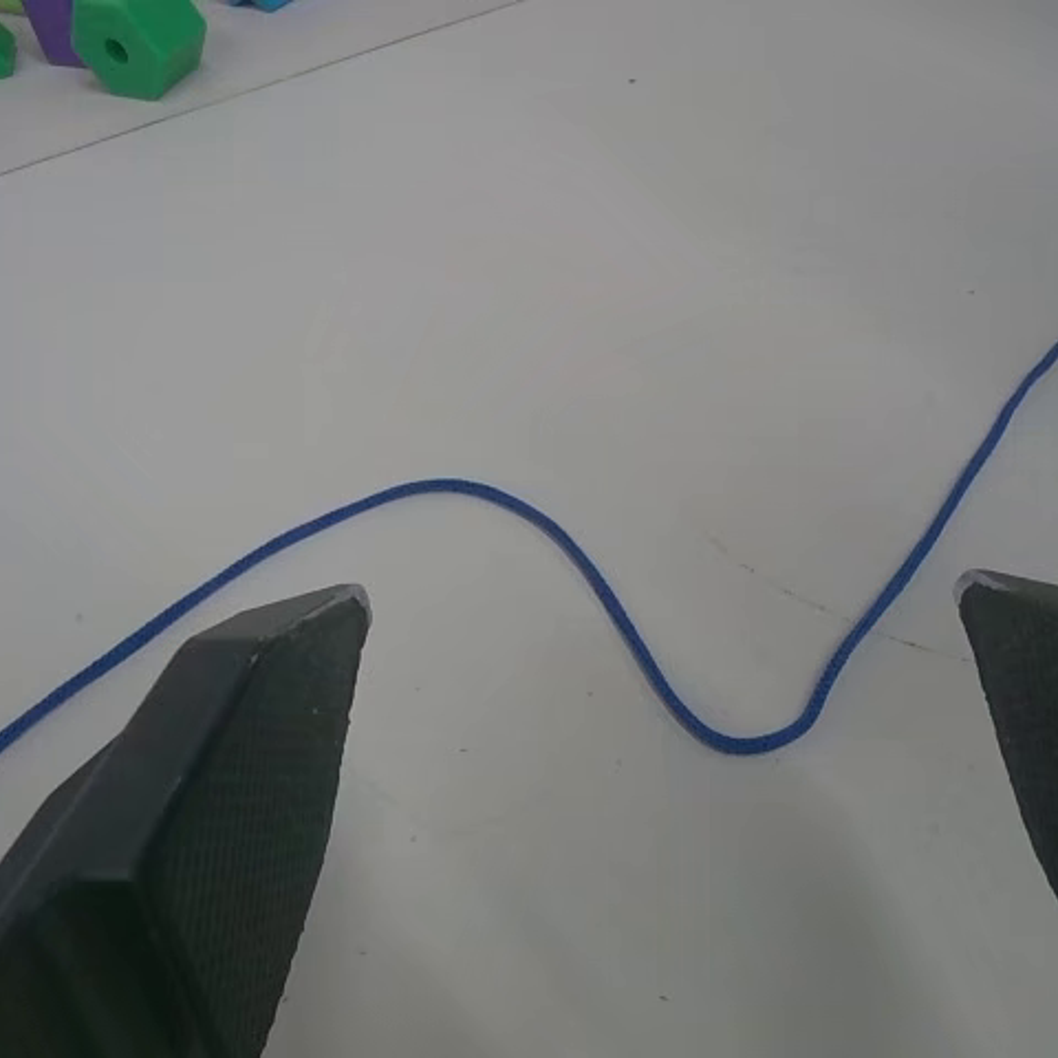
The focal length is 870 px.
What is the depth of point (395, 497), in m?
0.176
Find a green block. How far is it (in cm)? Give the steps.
Location: (137, 45)
Opposite edges: (76, 49), (201, 49)
Size in the image = 201 - 76 = 125 px
True size ≈ 3.9 cm
Distance from the camera = focal length * true size / size in the image = 870 * 3.9 / 125 = 27.1 cm
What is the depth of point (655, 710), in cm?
14.8
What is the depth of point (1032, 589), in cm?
9.0
